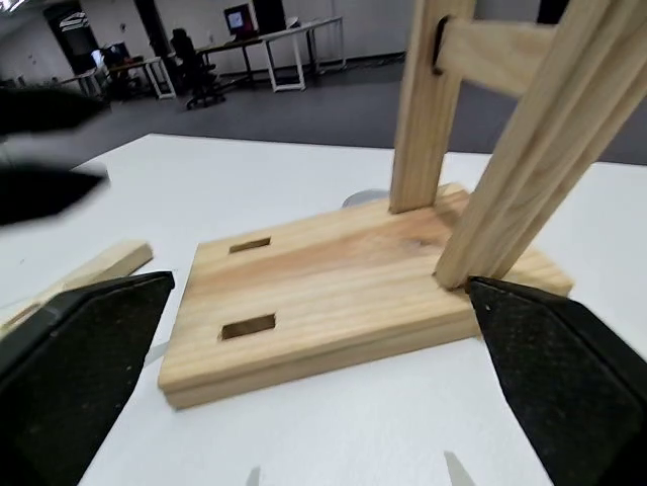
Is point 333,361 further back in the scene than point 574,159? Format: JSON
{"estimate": true}
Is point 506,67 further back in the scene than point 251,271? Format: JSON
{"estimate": false}
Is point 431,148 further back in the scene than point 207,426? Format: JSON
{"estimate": true}
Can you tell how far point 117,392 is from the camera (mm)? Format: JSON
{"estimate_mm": 71}
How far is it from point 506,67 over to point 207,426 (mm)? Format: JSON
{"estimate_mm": 228}
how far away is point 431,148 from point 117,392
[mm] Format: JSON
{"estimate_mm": 224}
